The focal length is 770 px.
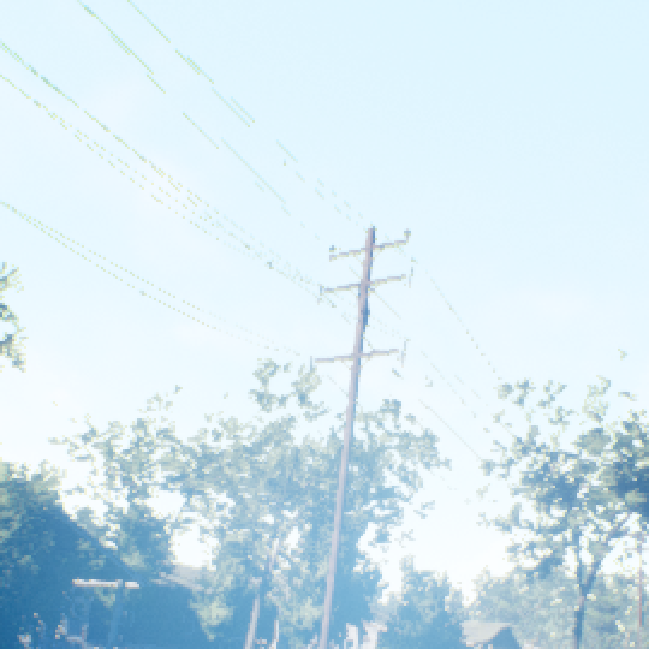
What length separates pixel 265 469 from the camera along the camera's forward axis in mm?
20158

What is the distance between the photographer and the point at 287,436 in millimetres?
21166

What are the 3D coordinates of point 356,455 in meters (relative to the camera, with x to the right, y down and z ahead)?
(0.94, 3.95, 21.47)

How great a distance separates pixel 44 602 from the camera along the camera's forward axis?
16.7m

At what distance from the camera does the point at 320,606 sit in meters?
28.7

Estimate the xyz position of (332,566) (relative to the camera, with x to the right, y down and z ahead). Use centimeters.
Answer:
(17, 501, 1485)

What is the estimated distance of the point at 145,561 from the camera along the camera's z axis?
3580 cm

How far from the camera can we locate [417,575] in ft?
94.0

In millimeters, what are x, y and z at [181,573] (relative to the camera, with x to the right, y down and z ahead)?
(-9168, 16334, 47210)

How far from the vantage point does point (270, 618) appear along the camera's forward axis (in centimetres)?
5044

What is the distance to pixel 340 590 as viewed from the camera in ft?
97.4

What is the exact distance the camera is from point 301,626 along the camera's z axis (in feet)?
95.7
